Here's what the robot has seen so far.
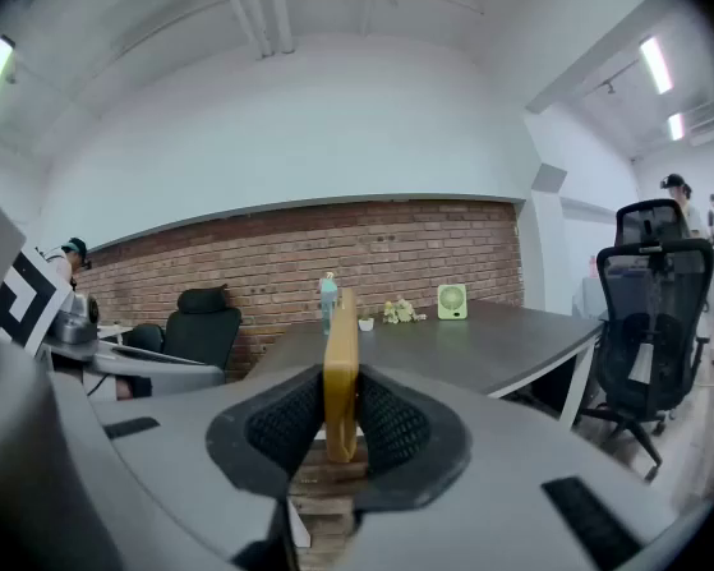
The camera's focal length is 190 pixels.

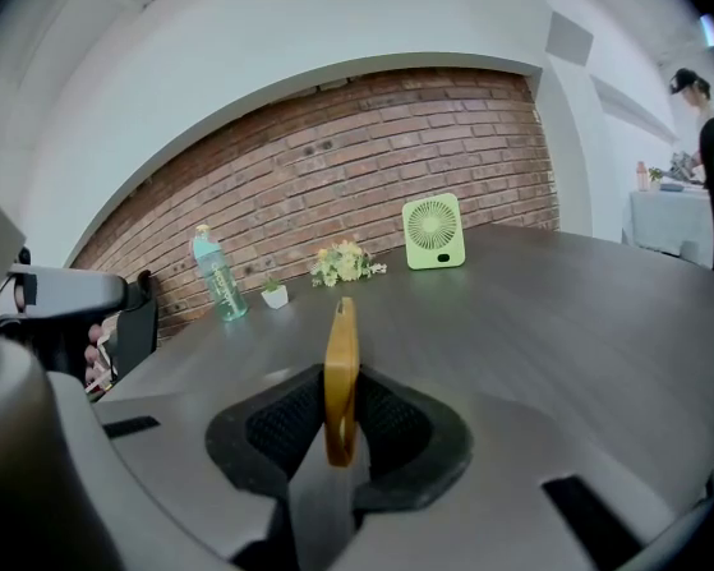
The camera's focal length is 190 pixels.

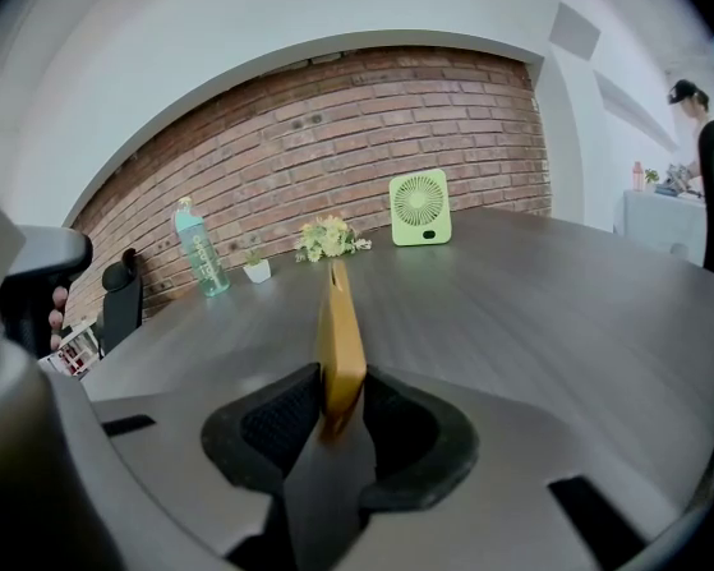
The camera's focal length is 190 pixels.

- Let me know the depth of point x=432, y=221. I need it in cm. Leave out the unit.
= 38.8
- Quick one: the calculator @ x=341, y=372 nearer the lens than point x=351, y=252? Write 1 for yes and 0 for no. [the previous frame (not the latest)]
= 1
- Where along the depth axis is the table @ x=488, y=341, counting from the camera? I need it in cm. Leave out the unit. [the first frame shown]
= 54.2
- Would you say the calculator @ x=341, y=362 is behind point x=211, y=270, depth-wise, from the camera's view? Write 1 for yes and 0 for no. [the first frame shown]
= 0
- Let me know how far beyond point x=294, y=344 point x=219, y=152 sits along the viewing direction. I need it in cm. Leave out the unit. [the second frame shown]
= 26.3
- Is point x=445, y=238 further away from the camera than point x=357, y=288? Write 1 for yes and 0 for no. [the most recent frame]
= 1
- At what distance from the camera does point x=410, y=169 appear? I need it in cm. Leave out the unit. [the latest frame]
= 61.7
